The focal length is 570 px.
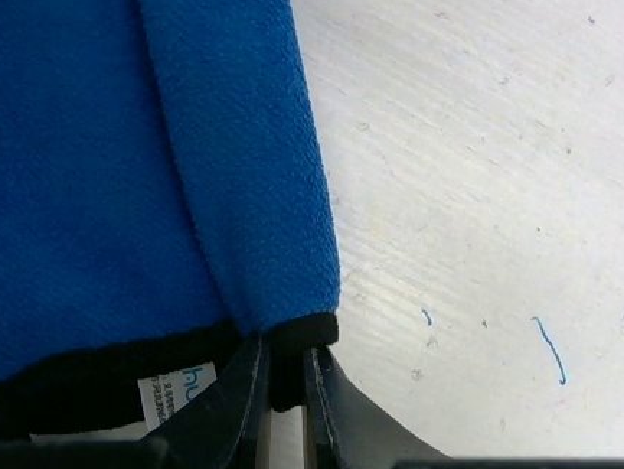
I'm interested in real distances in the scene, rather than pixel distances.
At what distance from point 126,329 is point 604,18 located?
0.192m

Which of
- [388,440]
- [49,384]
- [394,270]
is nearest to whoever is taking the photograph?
[388,440]

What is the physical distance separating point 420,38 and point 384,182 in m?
0.050

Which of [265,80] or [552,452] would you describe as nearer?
[265,80]

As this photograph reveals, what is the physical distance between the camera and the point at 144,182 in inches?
5.82

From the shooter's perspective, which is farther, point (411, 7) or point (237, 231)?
point (411, 7)

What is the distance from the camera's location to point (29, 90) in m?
0.146

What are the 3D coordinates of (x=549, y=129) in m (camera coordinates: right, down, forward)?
(0.079, -0.035, 0.195)

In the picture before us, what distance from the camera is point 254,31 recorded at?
146 mm

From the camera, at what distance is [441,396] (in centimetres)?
17.2

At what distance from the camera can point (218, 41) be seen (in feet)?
0.475

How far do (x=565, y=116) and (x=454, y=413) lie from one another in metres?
0.107

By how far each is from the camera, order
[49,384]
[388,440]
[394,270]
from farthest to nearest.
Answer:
[394,270], [49,384], [388,440]

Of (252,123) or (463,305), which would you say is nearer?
(252,123)

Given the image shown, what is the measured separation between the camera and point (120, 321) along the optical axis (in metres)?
0.140

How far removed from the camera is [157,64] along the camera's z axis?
0.147 m

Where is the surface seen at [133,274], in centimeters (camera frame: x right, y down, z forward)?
(-4.6, 1.0, 14.3)

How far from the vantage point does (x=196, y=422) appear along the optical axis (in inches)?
3.41

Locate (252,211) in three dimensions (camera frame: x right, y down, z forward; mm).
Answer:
(-14, -5, 138)

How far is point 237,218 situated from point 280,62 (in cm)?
4.1

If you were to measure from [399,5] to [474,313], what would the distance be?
0.332 feet

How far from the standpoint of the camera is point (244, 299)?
0.138 metres

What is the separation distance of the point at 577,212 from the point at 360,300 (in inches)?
3.24
